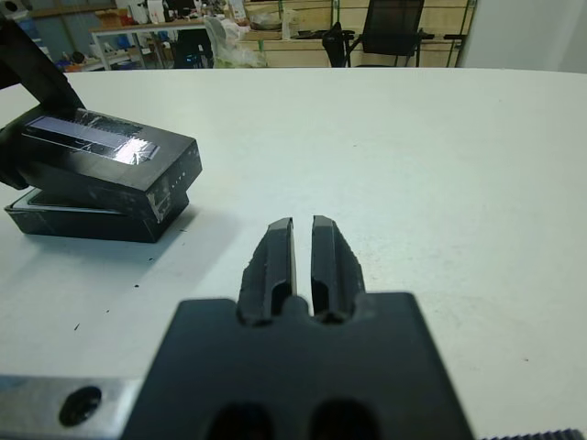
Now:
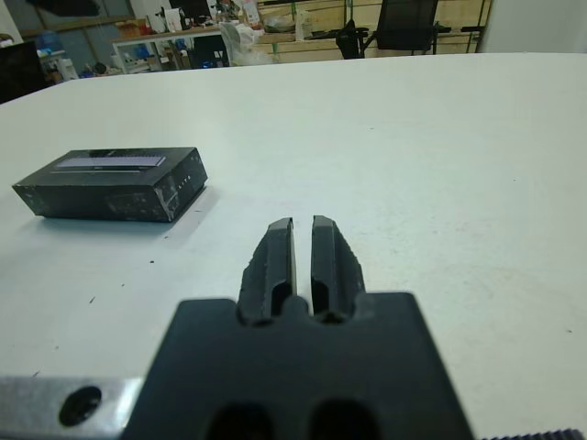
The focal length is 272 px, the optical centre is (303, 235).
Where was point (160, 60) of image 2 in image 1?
[142, 51]
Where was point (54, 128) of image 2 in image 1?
hidden
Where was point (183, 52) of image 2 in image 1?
[166, 44]
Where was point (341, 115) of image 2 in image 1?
[326, 130]
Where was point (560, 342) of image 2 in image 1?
[518, 371]
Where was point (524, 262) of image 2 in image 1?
[489, 291]
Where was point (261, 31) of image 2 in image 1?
[247, 28]
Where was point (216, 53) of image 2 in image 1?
[200, 47]
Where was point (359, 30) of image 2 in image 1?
[346, 33]
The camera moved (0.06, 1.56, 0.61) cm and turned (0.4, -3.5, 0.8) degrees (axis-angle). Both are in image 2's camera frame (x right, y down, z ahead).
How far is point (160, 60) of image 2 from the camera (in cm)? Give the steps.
In image 1: (142, 51)
Lens distortion: small
Without the rotation = (142, 51) rotated by (-0.4, 3.5, -0.8) degrees = (162, 62)
Shift in x = 162 - 160 = 2 px, too small to triangulate
Depth by eye ≈ 406.4 cm
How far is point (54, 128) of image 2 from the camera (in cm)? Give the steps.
In image 1: hidden, so can't triangulate
Depth by eye ≈ 38.2 cm
